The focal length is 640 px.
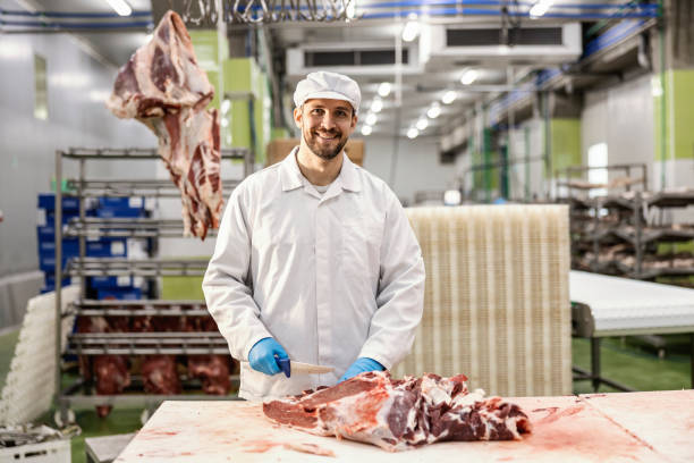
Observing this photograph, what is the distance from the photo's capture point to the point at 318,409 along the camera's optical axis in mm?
1604

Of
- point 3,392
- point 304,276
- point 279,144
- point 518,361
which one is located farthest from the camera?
point 279,144

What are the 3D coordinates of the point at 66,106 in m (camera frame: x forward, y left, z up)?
(10.55, 4.66, 2.08)

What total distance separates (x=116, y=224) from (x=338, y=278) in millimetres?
2681

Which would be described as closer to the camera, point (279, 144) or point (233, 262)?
point (233, 262)

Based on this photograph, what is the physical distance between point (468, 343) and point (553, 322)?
0.45 m

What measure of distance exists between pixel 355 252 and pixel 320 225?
0.15 meters

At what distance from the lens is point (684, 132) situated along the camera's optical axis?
32.2 ft

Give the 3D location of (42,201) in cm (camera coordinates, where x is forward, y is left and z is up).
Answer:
(775, 371, 37)

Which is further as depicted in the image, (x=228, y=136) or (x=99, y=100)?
(x=99, y=100)

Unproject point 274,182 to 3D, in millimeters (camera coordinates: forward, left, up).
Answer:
(2268, 257, 176)

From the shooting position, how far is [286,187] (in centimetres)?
223

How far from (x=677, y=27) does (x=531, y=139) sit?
6821mm

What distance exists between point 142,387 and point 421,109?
54.0 feet

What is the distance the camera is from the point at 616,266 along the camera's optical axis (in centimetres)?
780

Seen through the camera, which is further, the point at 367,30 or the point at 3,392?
the point at 367,30

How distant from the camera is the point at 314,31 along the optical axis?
12.1 meters

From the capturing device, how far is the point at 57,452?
8.83 ft

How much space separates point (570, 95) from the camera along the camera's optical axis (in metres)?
14.3

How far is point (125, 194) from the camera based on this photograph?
13.9 feet

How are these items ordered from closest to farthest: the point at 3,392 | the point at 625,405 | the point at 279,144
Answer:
the point at 625,405
the point at 3,392
the point at 279,144

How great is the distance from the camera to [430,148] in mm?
27062

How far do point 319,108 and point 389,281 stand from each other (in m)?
0.67
